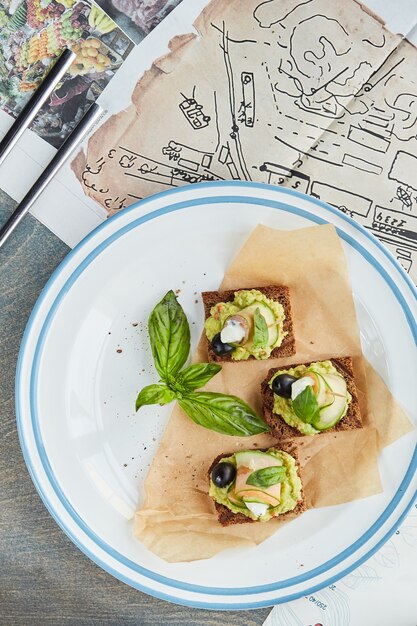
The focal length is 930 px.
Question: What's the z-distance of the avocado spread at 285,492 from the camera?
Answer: approximately 22.8 inches

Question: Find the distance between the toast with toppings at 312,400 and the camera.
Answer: approximately 22.0 inches

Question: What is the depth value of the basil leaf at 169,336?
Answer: approximately 22.7 inches

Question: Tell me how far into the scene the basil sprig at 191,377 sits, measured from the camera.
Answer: approximately 22.8 inches

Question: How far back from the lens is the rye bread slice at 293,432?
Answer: approximately 23.2 inches

